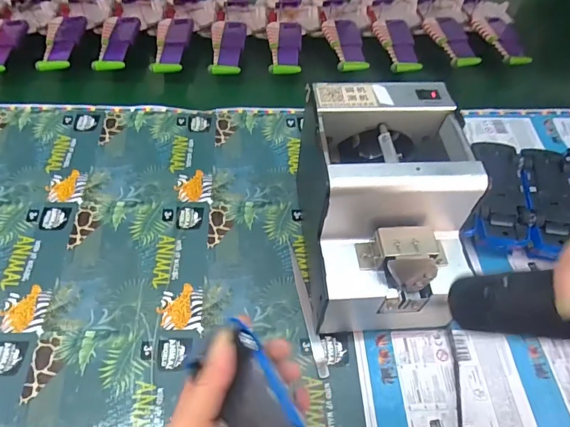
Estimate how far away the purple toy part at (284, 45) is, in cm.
60.2
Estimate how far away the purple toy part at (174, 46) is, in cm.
59.0
